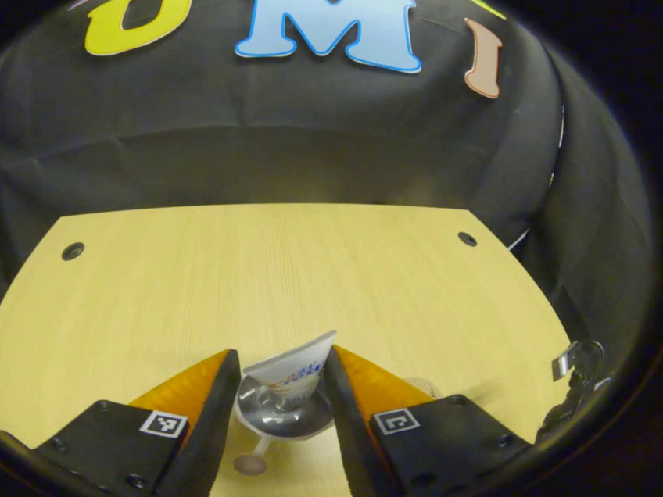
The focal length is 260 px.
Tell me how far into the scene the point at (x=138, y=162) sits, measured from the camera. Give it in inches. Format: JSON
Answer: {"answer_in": 17}
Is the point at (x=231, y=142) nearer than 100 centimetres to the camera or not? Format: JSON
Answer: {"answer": true}
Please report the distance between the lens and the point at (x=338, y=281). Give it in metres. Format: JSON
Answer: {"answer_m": 0.40}
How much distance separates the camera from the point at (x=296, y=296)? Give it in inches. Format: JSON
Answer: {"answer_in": 14}
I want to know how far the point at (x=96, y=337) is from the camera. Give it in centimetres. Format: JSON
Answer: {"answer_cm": 20}
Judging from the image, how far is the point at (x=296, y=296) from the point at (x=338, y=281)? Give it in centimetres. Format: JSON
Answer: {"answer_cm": 8}
